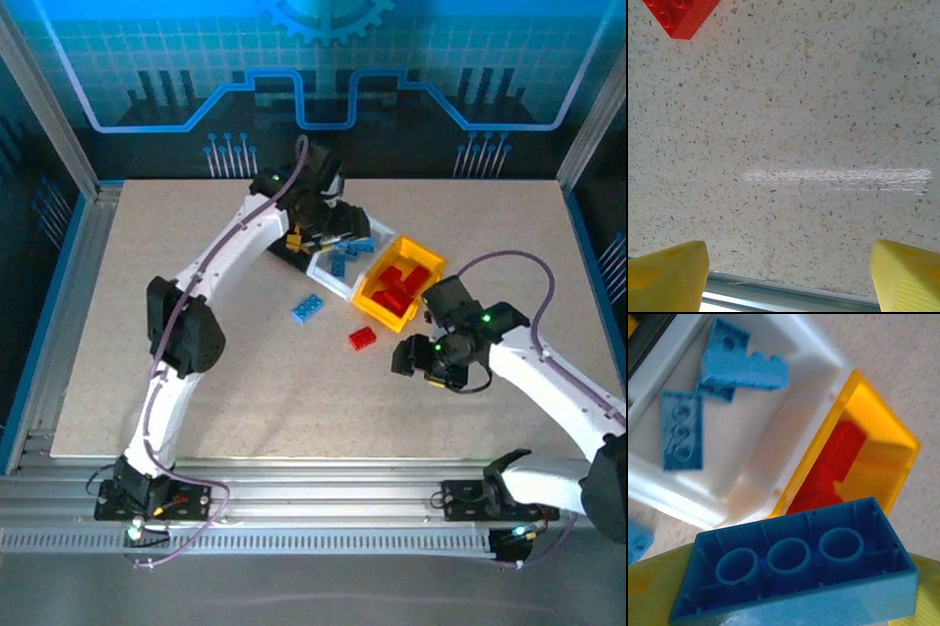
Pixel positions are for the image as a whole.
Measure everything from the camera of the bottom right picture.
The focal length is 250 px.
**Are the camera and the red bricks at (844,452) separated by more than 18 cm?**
Yes

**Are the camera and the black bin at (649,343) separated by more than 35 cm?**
No

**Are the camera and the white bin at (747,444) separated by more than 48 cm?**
No

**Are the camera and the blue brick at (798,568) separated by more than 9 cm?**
No

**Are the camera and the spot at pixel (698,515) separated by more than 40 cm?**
No

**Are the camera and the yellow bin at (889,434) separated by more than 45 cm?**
No

